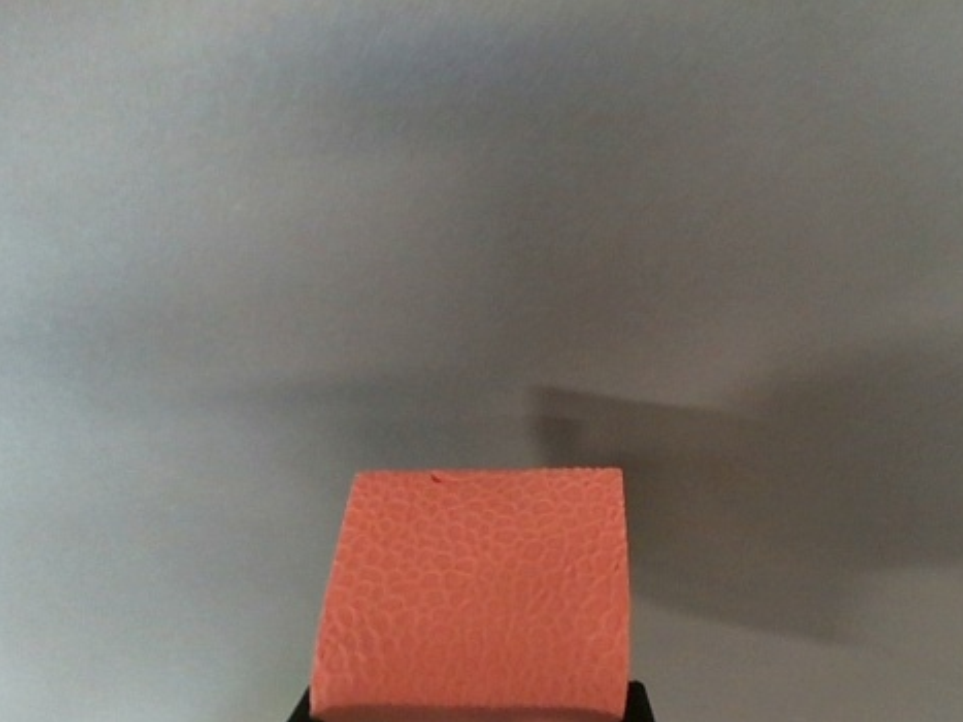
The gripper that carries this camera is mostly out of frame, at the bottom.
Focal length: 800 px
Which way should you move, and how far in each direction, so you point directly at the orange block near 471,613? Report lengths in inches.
Correction is 0.0 inches to the left and 1.1 inches up.

